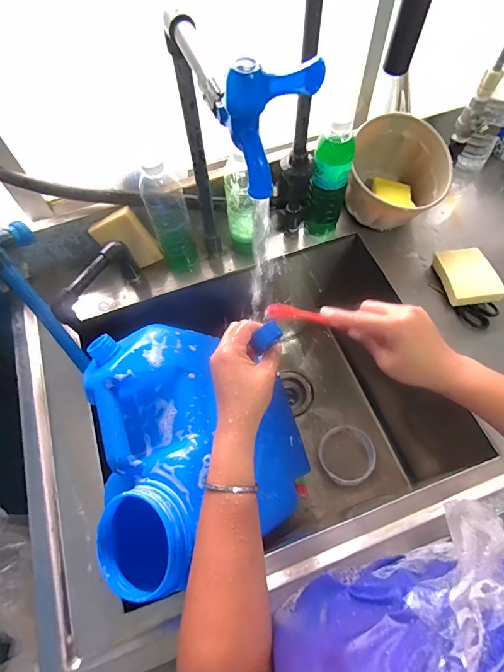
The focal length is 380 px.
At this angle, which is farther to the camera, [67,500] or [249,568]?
[67,500]

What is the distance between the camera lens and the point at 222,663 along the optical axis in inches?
11.65

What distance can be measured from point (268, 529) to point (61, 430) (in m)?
0.328

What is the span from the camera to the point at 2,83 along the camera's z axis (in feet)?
1.805

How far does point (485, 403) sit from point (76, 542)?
1.674 ft

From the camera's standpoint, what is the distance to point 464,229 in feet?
2.275

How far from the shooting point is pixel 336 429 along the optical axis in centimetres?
86.7

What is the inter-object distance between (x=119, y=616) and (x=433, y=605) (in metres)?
0.387

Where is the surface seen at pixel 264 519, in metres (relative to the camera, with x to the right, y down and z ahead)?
(0.017, 0.253, 0.520)

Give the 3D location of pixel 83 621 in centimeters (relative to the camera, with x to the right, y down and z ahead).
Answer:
(-20.1, 34.1, 44.9)

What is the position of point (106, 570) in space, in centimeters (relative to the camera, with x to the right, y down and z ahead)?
(-16.8, 27.2, 43.5)

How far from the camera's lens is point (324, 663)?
247 millimetres

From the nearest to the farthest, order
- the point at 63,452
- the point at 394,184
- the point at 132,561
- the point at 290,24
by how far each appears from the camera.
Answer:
the point at 290,24
the point at 132,561
the point at 63,452
the point at 394,184

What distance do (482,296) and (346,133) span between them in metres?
0.318

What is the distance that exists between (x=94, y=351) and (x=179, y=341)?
11.0 cm

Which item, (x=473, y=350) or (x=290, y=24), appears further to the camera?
(x=473, y=350)

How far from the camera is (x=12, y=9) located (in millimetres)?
506

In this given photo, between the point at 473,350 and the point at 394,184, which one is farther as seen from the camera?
the point at 394,184

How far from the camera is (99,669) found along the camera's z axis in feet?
1.421

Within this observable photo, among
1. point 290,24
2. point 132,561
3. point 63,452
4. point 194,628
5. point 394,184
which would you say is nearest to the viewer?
point 194,628

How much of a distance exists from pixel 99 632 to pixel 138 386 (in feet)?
0.958

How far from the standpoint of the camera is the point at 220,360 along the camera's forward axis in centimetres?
39.8

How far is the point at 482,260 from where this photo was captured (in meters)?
0.607
